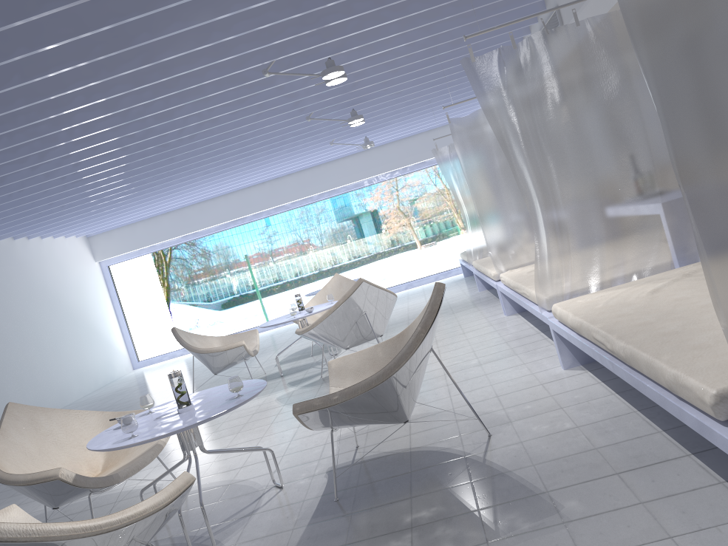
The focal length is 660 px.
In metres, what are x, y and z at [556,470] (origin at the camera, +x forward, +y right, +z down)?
(2.48, 0.73, 0.74)

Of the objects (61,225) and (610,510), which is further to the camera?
(61,225)

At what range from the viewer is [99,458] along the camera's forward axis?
11.8ft

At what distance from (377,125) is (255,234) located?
15.3 feet

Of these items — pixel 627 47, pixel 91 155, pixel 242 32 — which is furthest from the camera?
pixel 91 155

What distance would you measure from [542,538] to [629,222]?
2.25 m

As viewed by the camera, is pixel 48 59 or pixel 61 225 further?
pixel 61 225

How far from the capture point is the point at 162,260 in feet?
43.0

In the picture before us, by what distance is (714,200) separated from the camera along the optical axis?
156 cm

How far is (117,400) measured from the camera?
26.8 feet

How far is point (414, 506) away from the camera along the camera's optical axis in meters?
2.54

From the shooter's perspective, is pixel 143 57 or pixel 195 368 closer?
pixel 143 57

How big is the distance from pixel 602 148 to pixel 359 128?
5.45 m

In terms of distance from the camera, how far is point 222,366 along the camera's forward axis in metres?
6.20

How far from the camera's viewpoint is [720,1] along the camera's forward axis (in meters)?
1.51

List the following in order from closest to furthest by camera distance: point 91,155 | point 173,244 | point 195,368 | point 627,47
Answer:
point 627,47 → point 91,155 → point 195,368 → point 173,244

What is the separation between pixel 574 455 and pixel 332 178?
29.1 feet

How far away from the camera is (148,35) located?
3.66 metres

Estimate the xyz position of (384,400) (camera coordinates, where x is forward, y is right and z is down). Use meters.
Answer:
(2.75, 0.09, 0.54)

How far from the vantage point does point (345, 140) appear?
9.53 meters

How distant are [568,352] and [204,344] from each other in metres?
4.04

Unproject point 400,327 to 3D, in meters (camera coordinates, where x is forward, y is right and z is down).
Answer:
(7.17, 0.40, 0.60)

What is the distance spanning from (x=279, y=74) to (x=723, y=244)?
3.86 metres
